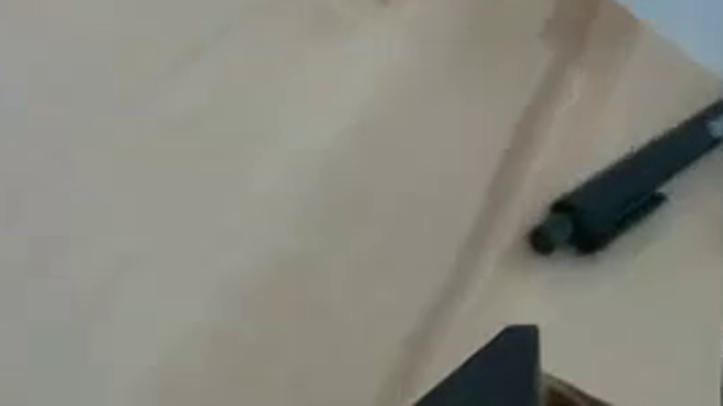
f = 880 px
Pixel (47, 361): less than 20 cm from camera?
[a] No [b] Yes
[b] Yes
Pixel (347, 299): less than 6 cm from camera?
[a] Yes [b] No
[b] No
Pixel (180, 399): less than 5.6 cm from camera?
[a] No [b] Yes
[a] No
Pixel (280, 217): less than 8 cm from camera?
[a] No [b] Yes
[a] No
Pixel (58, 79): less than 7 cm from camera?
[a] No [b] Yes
[a] No
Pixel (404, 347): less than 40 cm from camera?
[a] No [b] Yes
[b] Yes
